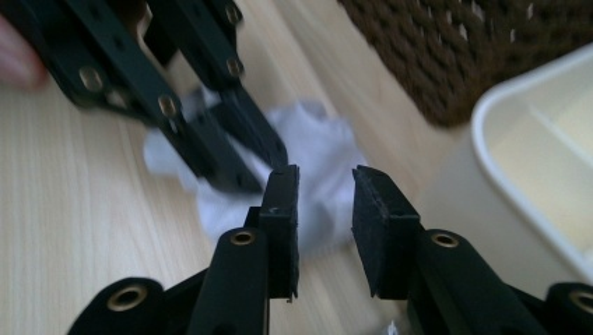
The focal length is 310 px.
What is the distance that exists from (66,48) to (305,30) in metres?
0.17

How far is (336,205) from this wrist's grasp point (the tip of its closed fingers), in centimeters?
2.4

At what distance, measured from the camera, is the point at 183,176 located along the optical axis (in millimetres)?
148

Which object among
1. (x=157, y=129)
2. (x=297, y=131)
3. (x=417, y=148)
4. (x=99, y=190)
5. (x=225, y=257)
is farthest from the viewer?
(x=417, y=148)

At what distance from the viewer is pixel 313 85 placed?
0.20m

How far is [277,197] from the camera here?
77 millimetres

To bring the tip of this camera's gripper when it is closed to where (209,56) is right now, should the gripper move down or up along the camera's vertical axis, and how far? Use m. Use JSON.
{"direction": "up", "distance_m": 0.050}

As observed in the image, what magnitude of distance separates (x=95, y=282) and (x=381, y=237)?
13.6 centimetres

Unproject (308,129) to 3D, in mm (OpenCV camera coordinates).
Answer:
(5, -17, 136)

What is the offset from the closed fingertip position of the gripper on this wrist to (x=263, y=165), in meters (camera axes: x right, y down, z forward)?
(-0.023, -0.007, 0.016)

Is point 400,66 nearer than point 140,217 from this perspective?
No

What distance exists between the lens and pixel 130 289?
0.06 m

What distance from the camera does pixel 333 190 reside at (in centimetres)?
13.4

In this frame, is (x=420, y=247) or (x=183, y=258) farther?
(x=183, y=258)

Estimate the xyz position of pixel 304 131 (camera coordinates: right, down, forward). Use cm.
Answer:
(0.4, -1.6, 13.6)

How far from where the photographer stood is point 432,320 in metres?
0.06

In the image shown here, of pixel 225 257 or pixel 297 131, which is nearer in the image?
pixel 225 257

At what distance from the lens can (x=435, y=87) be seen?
0.17m

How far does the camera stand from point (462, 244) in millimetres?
64

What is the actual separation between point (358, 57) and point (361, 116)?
0.05 meters

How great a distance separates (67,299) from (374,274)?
14.0 cm

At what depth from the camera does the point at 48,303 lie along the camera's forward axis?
0.14 meters

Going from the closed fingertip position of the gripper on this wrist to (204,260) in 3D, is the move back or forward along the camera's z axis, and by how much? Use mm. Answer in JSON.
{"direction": "forward", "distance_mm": 34}

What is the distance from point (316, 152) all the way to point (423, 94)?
0.09 m

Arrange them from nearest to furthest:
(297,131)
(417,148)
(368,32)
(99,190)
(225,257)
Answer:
1. (225,257)
2. (297,131)
3. (99,190)
4. (417,148)
5. (368,32)

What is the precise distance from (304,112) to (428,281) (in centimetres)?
9.5

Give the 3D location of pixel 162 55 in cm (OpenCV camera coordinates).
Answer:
(-6.4, -5.4, 14.4)
